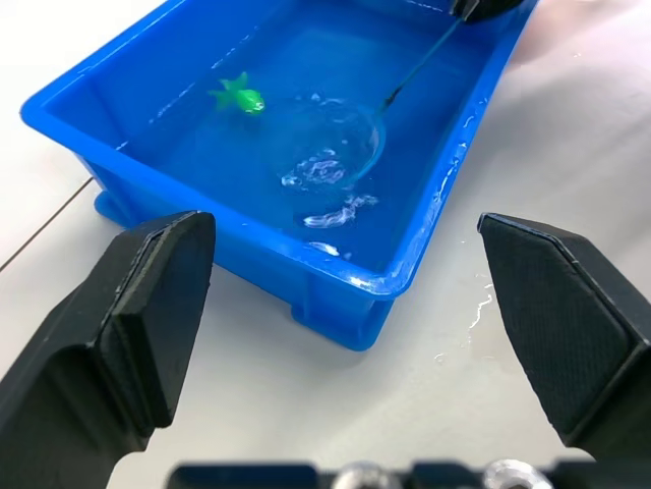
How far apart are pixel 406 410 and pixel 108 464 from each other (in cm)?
16.5

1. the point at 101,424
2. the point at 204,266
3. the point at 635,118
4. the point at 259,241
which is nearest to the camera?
the point at 101,424

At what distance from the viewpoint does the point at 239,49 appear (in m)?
0.287

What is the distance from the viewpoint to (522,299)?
8.1cm

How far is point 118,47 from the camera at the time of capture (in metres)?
0.210

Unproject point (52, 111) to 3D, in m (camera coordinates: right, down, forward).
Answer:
(-0.130, -0.062, 0.189)

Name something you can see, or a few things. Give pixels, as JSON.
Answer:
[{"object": "water", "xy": [326, 169]}]

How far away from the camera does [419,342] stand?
217mm

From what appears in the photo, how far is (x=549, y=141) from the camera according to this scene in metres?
0.316

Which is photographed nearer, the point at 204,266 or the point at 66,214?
the point at 204,266

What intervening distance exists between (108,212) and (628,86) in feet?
1.449

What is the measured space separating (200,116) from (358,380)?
0.195m

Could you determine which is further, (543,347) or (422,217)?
(422,217)

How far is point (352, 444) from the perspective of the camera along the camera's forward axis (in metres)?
0.191

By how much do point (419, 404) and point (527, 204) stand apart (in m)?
0.164

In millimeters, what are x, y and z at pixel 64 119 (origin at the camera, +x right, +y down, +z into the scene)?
(-129, -61, 196)

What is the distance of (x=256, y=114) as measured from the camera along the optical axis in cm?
27.2

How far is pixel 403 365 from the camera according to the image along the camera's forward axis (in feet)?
0.693
